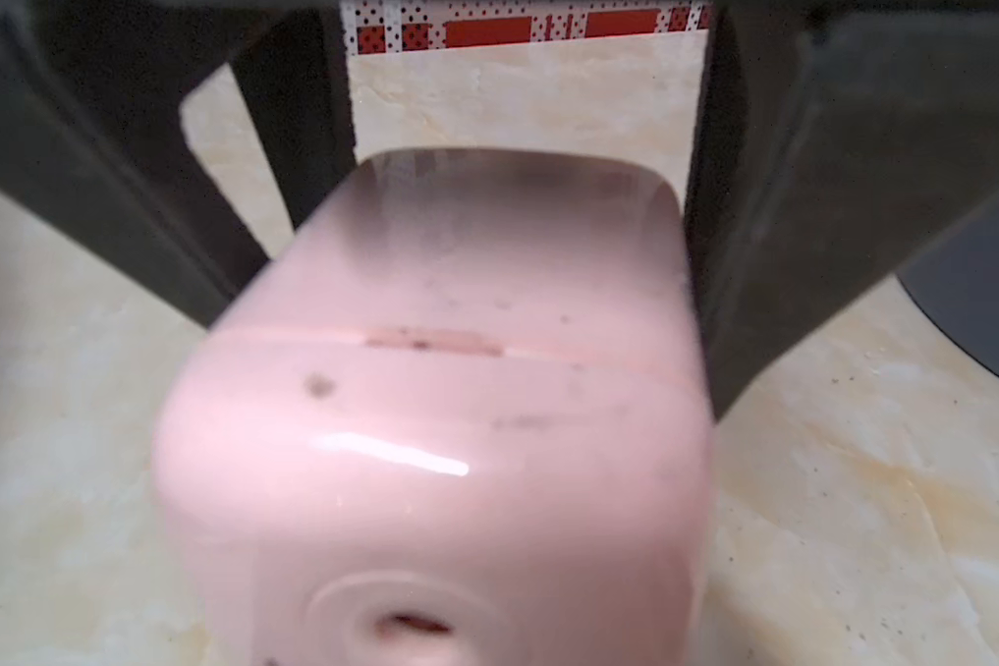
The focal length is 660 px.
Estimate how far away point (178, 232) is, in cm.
6.9
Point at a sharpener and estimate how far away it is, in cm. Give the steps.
Location: (442, 475)
Edges: (154, 476), (709, 513)
Size in the image = sqrt((709 - 154)^2 + (513 - 476)^2) = 556 px
Actual size: about 4.9 cm
Distance from the camera = focal length * actual size / size in the image = 660 * 4.9 / 556 = 5.8 cm
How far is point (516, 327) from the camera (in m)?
0.06
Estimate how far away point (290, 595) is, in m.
0.06
